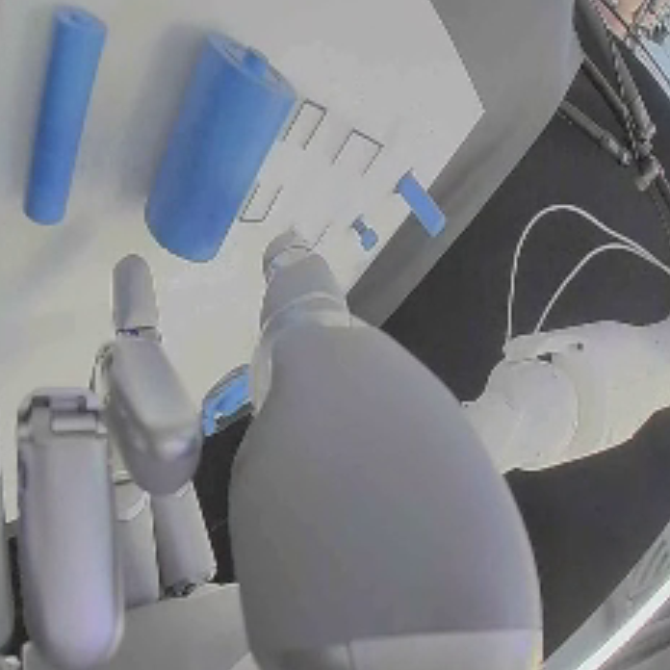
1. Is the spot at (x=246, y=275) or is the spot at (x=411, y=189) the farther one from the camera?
Between the spot at (x=246, y=275) and the spot at (x=411, y=189), the one lying at greater depth is the spot at (x=411, y=189).
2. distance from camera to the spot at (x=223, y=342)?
Looking through the camera, the spot at (x=223, y=342) is about 290 mm away.
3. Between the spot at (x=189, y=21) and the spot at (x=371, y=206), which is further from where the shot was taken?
For the spot at (x=371, y=206) versus the spot at (x=189, y=21), the deeper object is the spot at (x=371, y=206).
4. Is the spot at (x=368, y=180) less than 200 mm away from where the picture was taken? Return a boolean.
false
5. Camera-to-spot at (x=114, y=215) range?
Relative to the camera, the spot at (x=114, y=215) sits at a depth of 124 mm.
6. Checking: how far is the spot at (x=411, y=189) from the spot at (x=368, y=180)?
Measured point to point, the spot at (x=411, y=189) and the spot at (x=368, y=180) are 43 mm apart.
